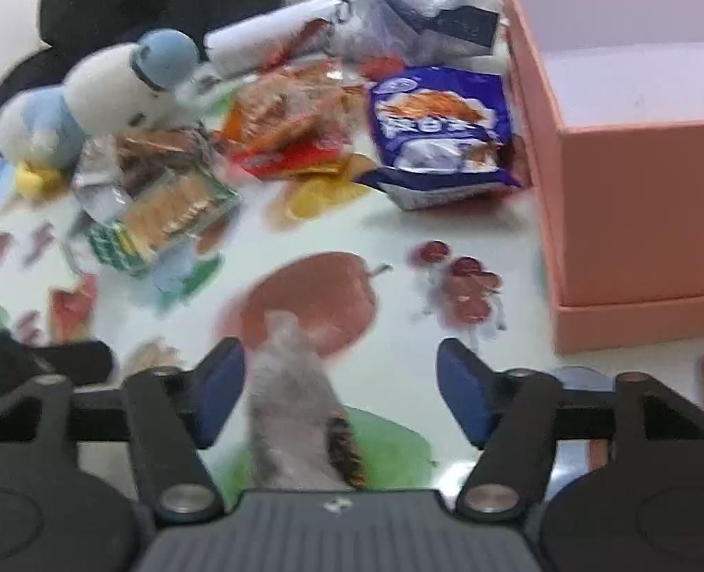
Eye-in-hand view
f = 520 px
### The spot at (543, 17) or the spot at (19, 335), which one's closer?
spot at (19, 335)

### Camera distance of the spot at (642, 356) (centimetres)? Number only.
21.7

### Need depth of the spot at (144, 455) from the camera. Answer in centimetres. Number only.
6.8

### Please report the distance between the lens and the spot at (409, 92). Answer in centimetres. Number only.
37.8

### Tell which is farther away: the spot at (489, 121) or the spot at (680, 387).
spot at (489, 121)

